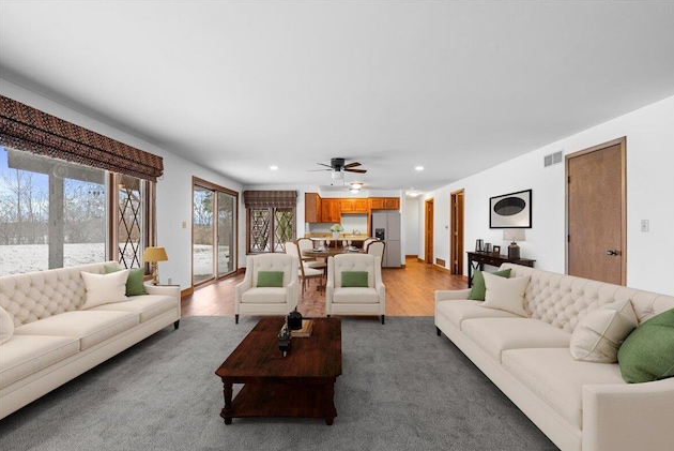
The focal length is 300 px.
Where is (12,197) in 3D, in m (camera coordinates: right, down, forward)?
(-3.05, -0.26, 2.82)

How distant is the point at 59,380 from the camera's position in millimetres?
2166

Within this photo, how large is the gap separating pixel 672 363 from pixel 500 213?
467 cm

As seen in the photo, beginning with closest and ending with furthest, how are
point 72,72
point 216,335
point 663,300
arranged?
1. point 663,300
2. point 72,72
3. point 216,335

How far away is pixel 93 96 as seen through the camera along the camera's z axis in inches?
114

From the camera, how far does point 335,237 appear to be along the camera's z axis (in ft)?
21.7

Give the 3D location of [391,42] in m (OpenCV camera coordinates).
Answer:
(0.36, -1.23, 2.00)

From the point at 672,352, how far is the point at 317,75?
276 cm

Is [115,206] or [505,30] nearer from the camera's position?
[505,30]

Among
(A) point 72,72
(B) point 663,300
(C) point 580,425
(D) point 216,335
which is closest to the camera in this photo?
(C) point 580,425

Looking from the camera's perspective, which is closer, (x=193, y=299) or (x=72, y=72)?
(x=72, y=72)

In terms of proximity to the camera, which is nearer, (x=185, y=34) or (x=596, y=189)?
(x=185, y=34)

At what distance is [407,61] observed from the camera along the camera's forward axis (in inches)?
88.1

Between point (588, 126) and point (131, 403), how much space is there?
17.8ft

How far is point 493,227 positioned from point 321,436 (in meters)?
5.39

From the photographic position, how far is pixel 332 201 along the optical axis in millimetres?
9267

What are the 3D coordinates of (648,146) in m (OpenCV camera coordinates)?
(3.18, -0.81, 3.01)

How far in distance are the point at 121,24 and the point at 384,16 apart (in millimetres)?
1608

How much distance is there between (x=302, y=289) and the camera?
18.4 ft

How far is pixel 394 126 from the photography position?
12.1ft

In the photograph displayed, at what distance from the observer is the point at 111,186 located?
3.89 meters

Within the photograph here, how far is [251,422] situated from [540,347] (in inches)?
79.2

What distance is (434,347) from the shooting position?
10.1 feet
